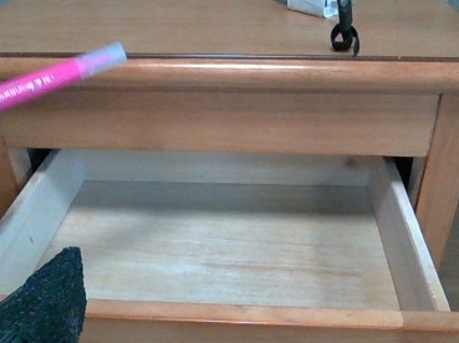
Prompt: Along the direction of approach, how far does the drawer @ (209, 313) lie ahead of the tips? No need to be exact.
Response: around 13 centimetres

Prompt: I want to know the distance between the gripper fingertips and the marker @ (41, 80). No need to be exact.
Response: around 19 centimetres

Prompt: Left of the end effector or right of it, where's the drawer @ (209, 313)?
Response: left

